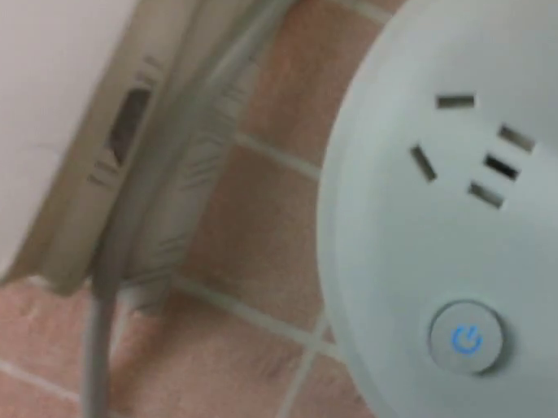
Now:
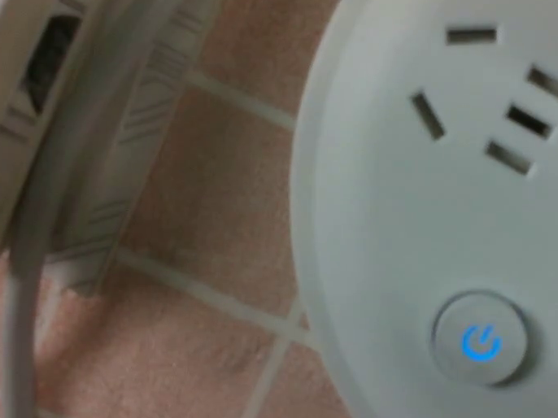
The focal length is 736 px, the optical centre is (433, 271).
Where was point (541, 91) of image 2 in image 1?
[510, 144]
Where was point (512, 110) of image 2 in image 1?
[488, 159]
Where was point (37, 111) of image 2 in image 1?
[119, 164]
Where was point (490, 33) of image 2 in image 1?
[470, 100]
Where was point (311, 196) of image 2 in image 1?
[333, 228]
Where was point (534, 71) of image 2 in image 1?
[503, 128]
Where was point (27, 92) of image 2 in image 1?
[111, 149]
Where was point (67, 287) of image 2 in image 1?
[134, 309]
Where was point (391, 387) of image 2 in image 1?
[397, 379]
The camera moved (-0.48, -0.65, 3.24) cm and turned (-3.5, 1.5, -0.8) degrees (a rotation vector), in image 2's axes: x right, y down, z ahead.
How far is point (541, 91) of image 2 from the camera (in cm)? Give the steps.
Same point in image 1: (510, 144)
Lens distortion: small
Without the rotation = (510, 144) rotated by (3.5, -1.5, 0.8) degrees = (494, 98)
Disparity in x = 494 − 541 = -47 px
Pixels from centre = 494 − 433 = 61 px
Depth = (focal length × move right − pixels from centre × move ahead) ÷ disparity = (736 × (-0.48) − 61 × 3.24) ÷ (-47) = (-353.28 − 197.64) ÷ (-47) = -550.92 ÷ (-47) = 11.7 cm
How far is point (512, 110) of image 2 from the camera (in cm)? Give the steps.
Same point in image 1: (488, 159)
Lens distortion: small
Without the rotation = (488, 159) rotated by (3.5, -1.5, 0.8) degrees = (471, 113)
Disparity in x = 471 − 512 = -41 px
Pixels from centre = 471 − 433 = 38 px
Depth = (focal length × move right − pixels from centre × move ahead) ÷ disparity = (736 × (-0.48) − 38 × 3.24) ÷ (-41) = (-353.28 − 123.12) ÷ (-41) = -476.4 ÷ (-41) = 11.6 cm
